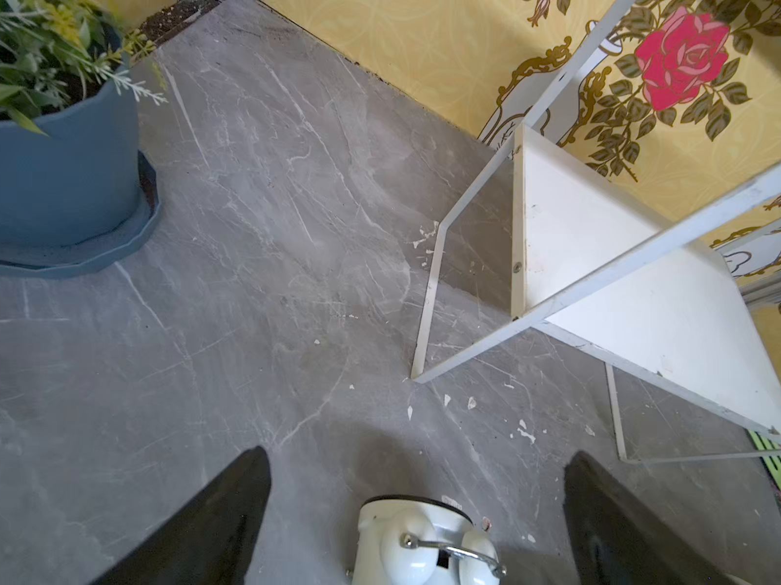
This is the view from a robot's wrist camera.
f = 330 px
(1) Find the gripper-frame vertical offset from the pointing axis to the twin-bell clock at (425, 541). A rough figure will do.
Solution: Down: 11cm.
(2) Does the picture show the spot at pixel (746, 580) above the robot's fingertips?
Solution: No.
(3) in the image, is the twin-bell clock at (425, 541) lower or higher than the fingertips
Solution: Lower.
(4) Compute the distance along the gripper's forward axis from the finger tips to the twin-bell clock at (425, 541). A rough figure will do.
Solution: 4cm.
